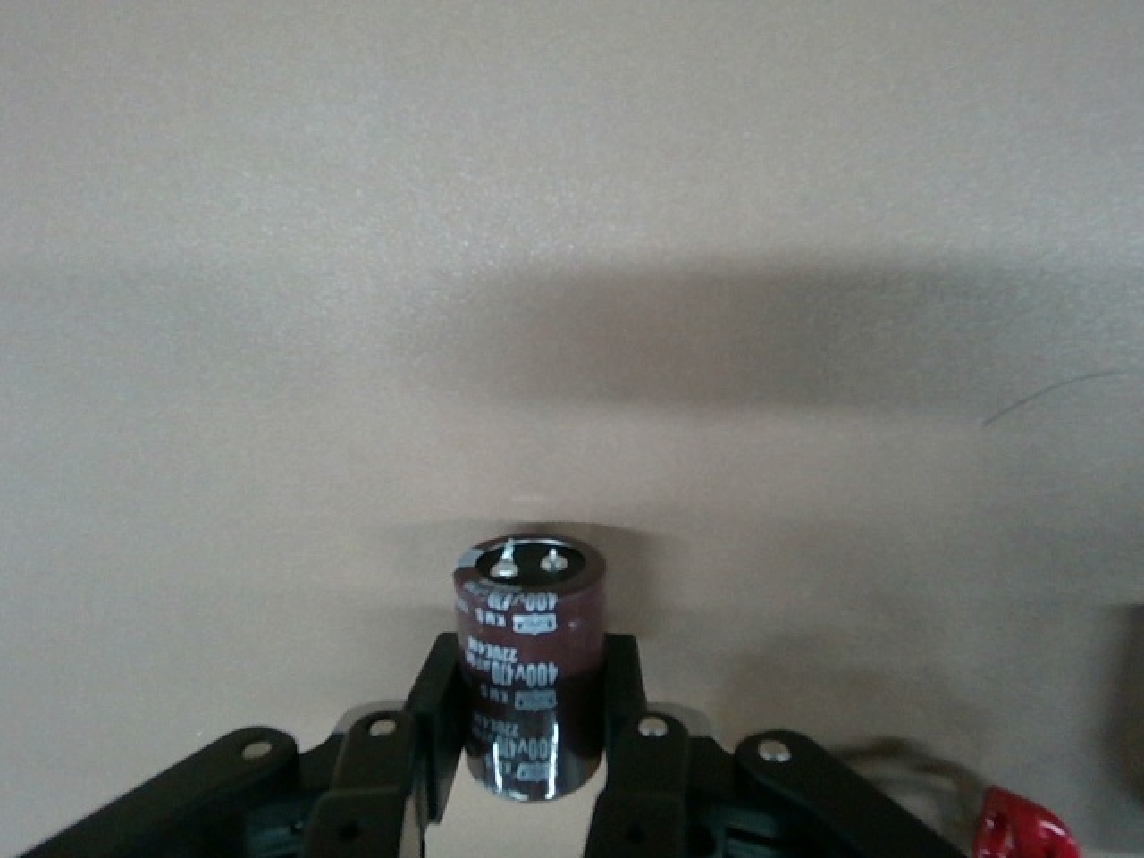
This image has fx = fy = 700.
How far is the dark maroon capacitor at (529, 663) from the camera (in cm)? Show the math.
Actual size ≈ 5.1 cm
Opposite edges: (529, 535), (529, 799)
Apparent size = 799 - 535 = 264 px
Depth = focal length * actual size / apparent size = 700 * 5.1 / 264 = 13.5 cm
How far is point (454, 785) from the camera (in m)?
0.180
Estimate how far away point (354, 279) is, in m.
0.156
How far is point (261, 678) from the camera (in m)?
0.179
